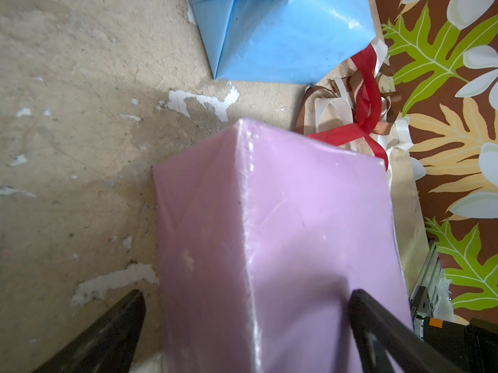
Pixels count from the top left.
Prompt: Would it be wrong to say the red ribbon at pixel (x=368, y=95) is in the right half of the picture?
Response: no

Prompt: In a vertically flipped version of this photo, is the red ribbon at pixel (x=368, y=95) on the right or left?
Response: right

